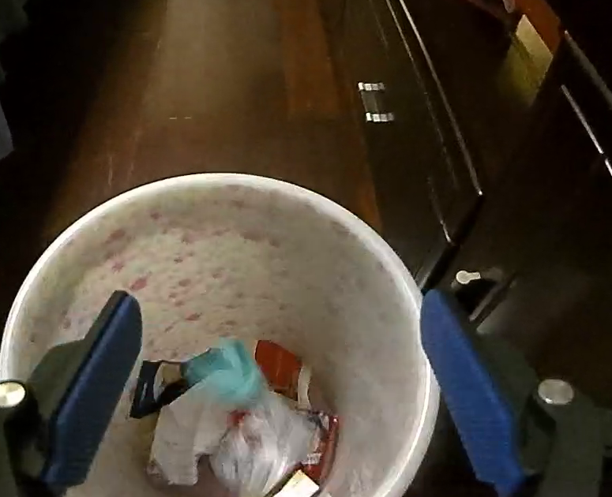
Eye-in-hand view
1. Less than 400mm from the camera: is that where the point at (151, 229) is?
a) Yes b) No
a
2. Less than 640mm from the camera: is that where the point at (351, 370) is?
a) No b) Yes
b
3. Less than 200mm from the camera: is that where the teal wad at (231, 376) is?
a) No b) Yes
a
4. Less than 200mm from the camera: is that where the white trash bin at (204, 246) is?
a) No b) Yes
a
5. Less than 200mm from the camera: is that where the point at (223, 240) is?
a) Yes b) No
b
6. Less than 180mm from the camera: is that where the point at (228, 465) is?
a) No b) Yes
a
